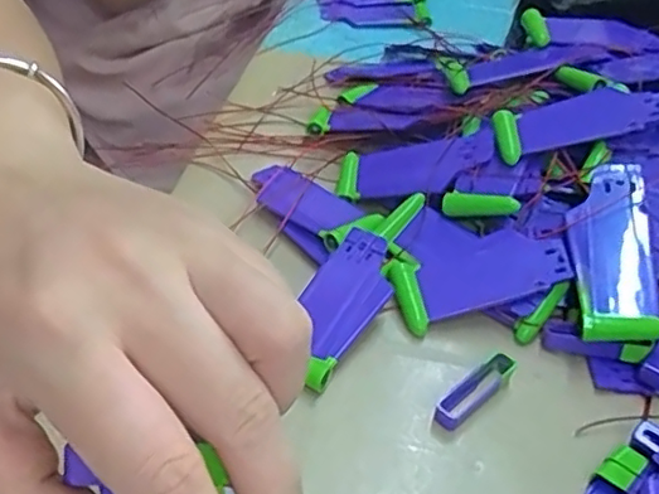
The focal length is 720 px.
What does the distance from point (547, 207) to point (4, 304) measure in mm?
291

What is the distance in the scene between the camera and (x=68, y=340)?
5.83 inches

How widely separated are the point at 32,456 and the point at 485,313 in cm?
23.6

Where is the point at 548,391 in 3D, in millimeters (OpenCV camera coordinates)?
(98, 65, 329)

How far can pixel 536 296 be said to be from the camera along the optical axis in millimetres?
347

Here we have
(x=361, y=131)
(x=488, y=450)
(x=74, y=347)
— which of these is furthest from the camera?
(x=361, y=131)

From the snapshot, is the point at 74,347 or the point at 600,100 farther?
the point at 600,100

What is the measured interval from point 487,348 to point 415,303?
0.039m

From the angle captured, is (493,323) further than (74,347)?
Yes

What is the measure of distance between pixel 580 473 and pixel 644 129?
0.177 metres

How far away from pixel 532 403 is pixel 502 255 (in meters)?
0.074

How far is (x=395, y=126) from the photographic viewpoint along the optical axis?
1.445 ft

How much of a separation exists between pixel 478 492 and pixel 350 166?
0.687ft

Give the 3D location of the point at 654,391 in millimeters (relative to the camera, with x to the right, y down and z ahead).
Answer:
(144, 64, 326)

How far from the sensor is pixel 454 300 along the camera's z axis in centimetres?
34.8

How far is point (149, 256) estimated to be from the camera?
0.164 m

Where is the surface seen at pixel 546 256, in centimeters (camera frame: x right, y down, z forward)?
(10.4, 0.5, 35.1)

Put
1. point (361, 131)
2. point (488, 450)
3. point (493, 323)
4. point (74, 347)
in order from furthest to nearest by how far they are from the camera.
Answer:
1. point (361, 131)
2. point (493, 323)
3. point (488, 450)
4. point (74, 347)

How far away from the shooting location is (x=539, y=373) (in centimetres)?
33.6

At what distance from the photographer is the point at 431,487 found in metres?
0.291

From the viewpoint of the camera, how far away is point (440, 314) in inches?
13.66

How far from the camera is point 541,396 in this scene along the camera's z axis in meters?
0.326

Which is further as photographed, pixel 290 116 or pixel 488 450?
pixel 290 116
